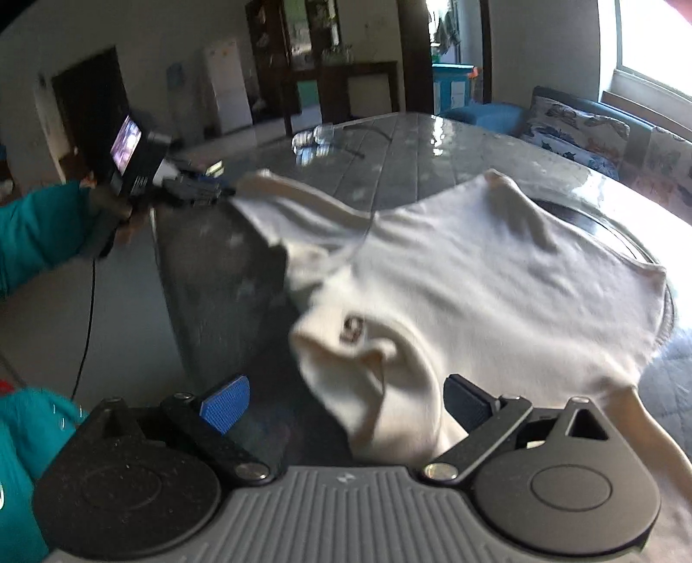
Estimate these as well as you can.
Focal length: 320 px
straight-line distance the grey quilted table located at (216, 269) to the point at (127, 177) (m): 0.139
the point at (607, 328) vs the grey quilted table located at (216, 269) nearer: point at (607, 328)
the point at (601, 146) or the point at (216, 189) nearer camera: point at (216, 189)
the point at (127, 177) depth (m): 0.249
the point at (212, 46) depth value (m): 3.035
